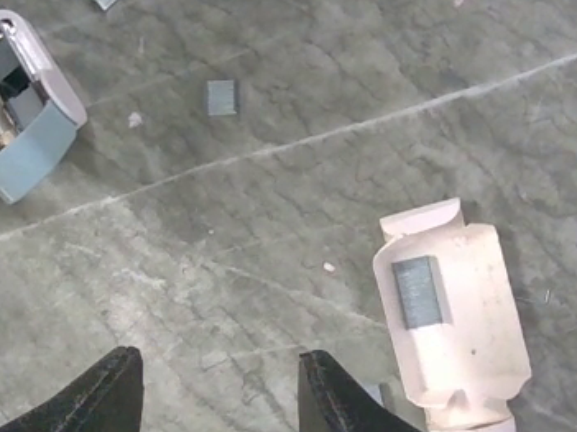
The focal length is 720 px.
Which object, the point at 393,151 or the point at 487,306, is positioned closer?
the point at 487,306

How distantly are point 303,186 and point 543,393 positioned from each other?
0.376 ft

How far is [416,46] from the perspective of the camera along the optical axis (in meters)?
0.271

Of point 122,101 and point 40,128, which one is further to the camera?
point 122,101

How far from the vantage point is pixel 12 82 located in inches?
11.10

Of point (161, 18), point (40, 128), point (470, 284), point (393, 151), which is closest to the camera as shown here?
point (40, 128)

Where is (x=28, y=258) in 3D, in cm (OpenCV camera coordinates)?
(-11.0, 1.8, 29.5)

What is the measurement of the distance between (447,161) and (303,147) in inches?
2.12

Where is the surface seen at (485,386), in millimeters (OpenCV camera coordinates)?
(67, 58, 242)

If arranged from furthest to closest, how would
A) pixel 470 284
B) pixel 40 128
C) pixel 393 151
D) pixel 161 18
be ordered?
pixel 161 18, pixel 393 151, pixel 470 284, pixel 40 128

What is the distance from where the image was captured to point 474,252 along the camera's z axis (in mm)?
249

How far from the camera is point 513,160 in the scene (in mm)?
262

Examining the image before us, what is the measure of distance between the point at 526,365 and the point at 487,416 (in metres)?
0.022

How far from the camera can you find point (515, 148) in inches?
10.31

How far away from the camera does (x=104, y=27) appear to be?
296mm

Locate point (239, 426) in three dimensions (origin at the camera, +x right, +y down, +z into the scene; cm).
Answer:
(-2.0, 8.2, 27.3)

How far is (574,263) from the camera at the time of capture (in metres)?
0.255

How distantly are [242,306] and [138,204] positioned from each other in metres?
0.059

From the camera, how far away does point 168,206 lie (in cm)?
28.5

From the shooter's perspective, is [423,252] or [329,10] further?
[329,10]

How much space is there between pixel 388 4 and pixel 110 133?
120 mm

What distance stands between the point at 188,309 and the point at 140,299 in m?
0.021

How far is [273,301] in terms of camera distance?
10.79 inches
